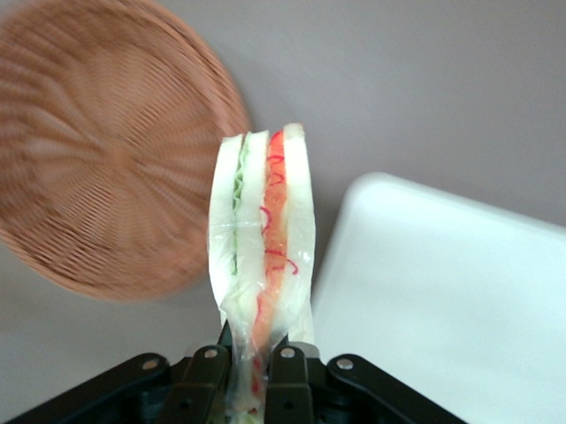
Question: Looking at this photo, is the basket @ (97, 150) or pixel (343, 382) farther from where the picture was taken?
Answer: It would be the basket @ (97, 150).

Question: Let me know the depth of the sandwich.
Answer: 14.6 cm, roughly.

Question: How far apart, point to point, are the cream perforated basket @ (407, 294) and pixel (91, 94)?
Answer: No cream perforated basket in view, so I can't say.

